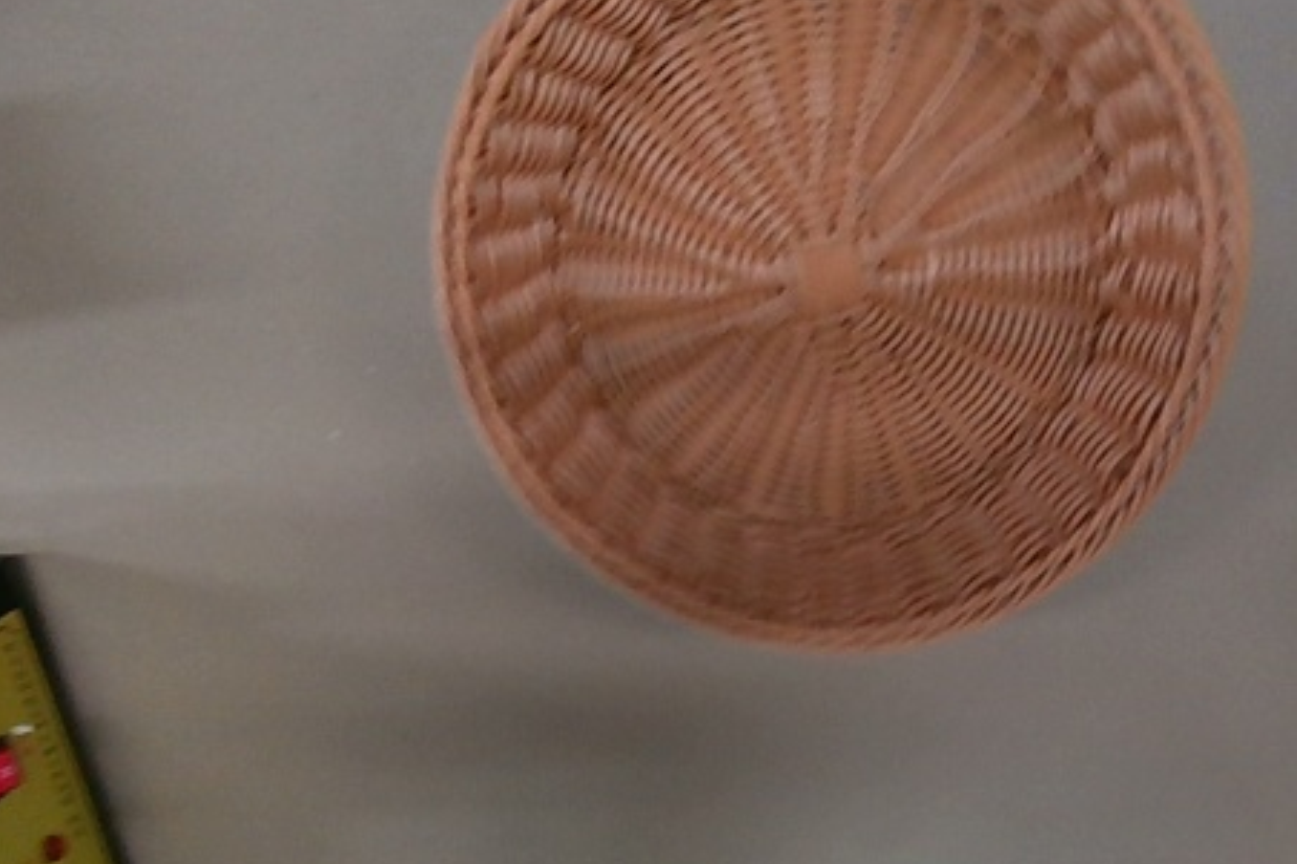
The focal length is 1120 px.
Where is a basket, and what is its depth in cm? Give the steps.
Location: (845, 248)
Edge pixels: (437, 261), (1246, 261)
Size in the image = 1246 − 437 = 809 px
Actual size ≈ 28.8 cm
Depth = focal length × actual size / size in the image = 1120 × 28.8 / 809 = 39.9 cm
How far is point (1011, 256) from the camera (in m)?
0.43
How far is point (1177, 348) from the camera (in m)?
0.41
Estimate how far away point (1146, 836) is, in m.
0.55
